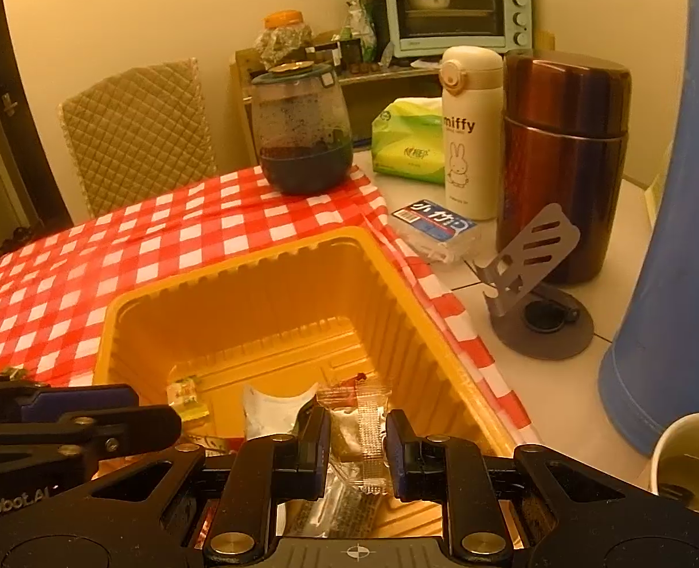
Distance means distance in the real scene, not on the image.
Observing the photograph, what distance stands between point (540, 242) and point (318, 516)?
0.23m

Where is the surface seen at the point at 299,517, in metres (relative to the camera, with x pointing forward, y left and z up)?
(0.195, 0.026, -0.118)

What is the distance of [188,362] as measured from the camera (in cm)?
32.8

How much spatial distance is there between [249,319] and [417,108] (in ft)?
1.20

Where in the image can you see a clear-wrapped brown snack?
(358, 424)

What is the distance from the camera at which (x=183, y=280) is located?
311 millimetres

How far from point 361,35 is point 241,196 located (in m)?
0.82

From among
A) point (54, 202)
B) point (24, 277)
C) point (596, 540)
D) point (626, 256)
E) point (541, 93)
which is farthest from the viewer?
point (54, 202)

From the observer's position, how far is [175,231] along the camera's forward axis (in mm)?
515

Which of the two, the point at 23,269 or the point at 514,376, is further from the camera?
the point at 23,269

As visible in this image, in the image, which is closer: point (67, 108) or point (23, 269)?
point (23, 269)

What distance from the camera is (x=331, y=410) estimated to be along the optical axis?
0.13 metres

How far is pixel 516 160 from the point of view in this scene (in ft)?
1.11

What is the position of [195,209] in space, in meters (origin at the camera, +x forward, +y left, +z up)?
(0.572, 0.216, 0.107)

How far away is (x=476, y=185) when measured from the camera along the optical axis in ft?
1.41

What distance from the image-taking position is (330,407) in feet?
0.42

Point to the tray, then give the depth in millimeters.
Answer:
(267, 287), 330 millimeters

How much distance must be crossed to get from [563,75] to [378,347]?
24.8 cm

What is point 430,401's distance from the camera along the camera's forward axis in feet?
0.75

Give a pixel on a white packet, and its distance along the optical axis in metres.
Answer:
(272,407), 0.257 metres
